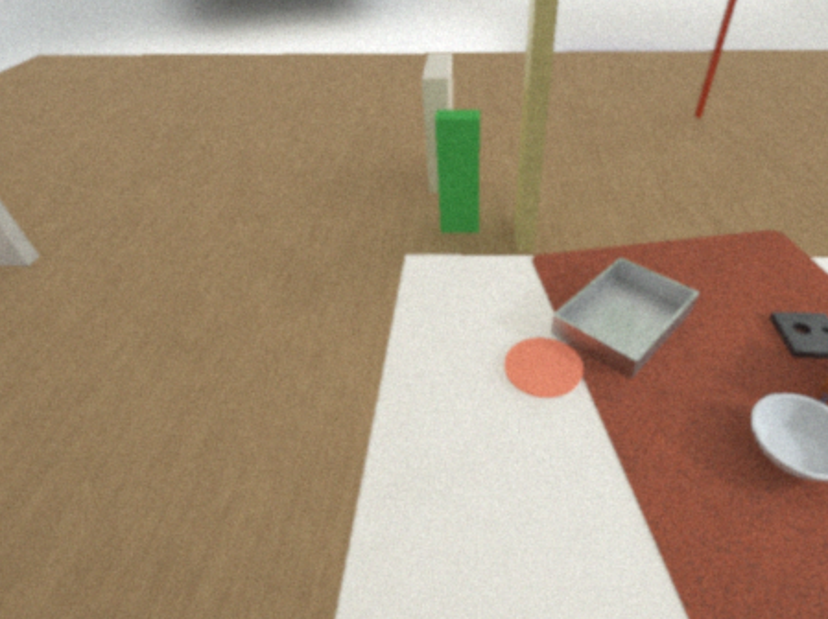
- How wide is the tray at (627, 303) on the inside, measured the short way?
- 103 mm
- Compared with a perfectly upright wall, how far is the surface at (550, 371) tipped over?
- 90°
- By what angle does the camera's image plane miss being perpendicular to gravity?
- 48°
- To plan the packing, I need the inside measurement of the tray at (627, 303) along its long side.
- 148 mm
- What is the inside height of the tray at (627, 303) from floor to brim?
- 27 mm
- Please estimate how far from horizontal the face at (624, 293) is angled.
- 0°
